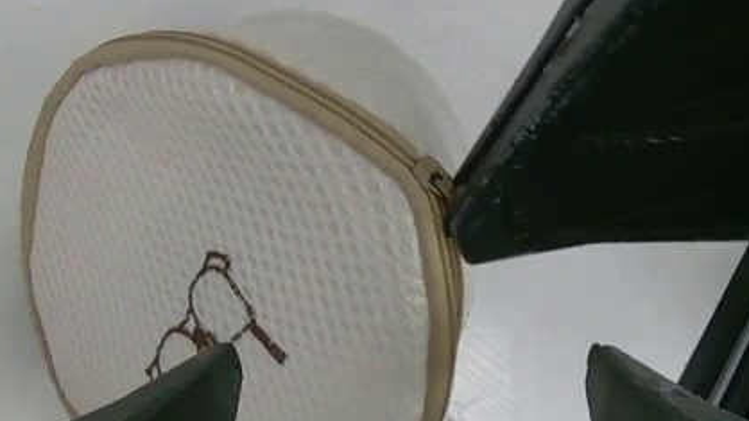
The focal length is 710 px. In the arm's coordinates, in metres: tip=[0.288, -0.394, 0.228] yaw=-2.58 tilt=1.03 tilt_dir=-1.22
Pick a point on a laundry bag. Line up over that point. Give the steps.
Laundry bag: at (241, 187)
Where the gripper would land: (398, 360)
Offset right in the image ≈ -0.034 m
Offset up in the image ≈ 0.042 m
Image right, in the arm's axes = (cos(yaw), sin(yaw)) = (cos(-2.58), sin(-2.58)) = (-0.846, -0.533)
Image up, in the arm's axes = (-sin(yaw), cos(yaw)) = (0.533, -0.846)
Move = offset right · image right + offset up · image up = -0.034 · (-0.846, -0.533) + 0.042 · (0.533, -0.846) = (0.051, -0.017) m
New position = tip + move = (0.288, -0.394) + (0.051, -0.017) = (0.339, -0.411) m
Distance to move = √(0.051² + (-0.017)²) = 0.054 m
Lined up before the move (within 0.02 m)? 0.054 ≥ 0.02, so no
